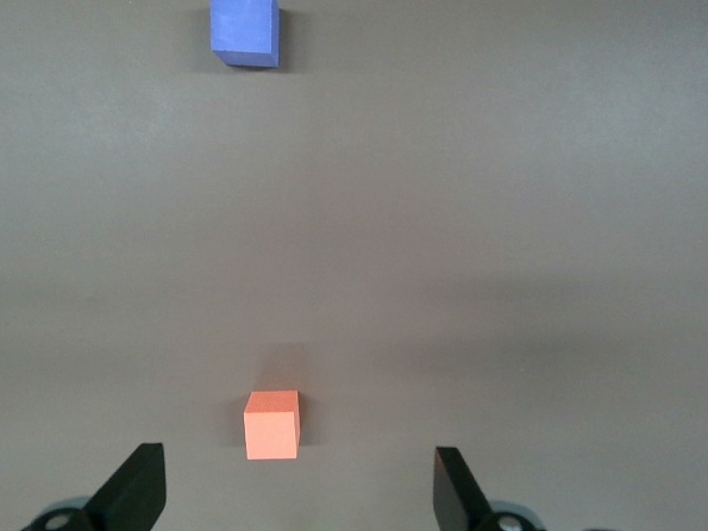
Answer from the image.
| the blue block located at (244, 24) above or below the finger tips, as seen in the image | above |
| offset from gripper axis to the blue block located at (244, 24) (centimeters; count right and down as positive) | [-7, -28] |
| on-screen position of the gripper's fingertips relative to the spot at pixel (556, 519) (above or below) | above |
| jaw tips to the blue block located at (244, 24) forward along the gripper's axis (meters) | 0.31 |
